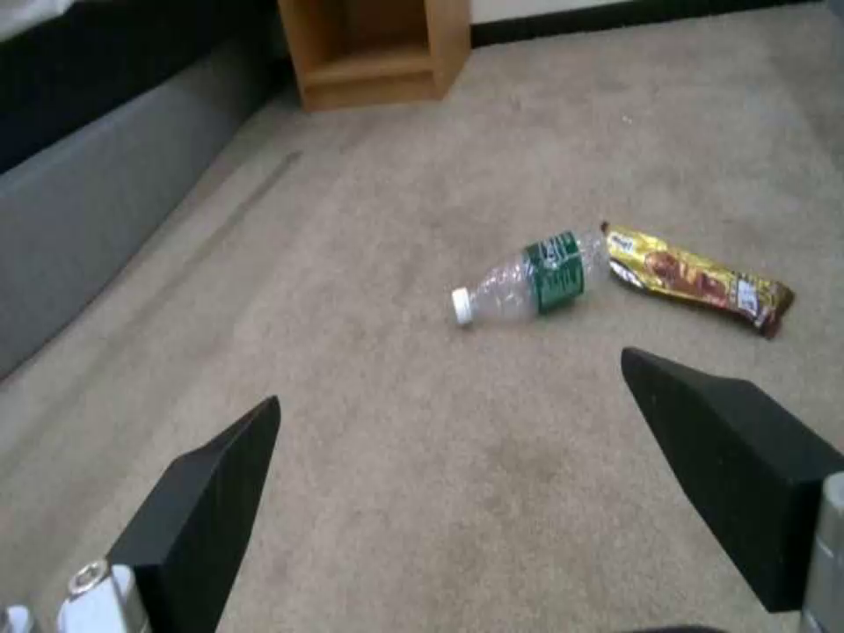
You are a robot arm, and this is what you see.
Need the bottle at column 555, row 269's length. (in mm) approx. 181 millimeters
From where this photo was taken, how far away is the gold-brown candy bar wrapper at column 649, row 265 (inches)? approx. 19 inches
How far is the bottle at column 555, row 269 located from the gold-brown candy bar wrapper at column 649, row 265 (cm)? approx. 12 centimeters
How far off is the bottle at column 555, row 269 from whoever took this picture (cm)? approx. 47 centimeters
